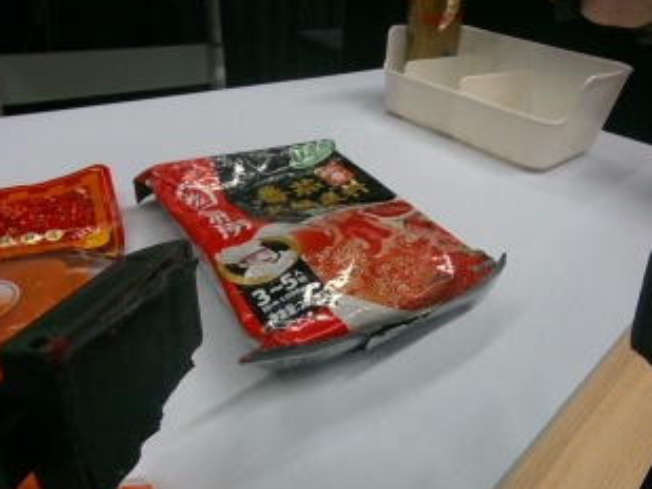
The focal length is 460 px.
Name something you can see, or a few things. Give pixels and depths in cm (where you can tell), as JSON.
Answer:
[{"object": "red packet", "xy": [26, 218], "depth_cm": 28.9}, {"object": "tray", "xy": [515, 108]}]

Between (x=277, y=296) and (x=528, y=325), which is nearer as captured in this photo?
(x=277, y=296)

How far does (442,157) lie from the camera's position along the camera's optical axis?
43.8 cm

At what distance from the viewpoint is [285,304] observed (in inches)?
7.80

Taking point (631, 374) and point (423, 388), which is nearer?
point (423, 388)

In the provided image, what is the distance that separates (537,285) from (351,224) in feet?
0.419

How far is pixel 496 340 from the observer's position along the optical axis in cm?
23.6

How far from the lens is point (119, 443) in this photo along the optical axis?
0.225 ft

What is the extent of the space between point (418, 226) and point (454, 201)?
0.112m

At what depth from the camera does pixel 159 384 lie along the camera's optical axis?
79 millimetres

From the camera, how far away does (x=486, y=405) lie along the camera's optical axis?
202 mm

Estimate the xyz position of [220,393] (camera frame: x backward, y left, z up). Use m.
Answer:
(-0.205, 0.045, -0.065)

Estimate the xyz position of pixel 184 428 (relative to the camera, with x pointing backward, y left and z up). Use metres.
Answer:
(-0.190, 0.056, -0.074)

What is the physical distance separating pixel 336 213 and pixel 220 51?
1801 millimetres

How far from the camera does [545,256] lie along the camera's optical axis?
306 millimetres

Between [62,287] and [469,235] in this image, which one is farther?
[469,235]

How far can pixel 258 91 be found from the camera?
22.55 inches

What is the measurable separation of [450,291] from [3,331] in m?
0.197
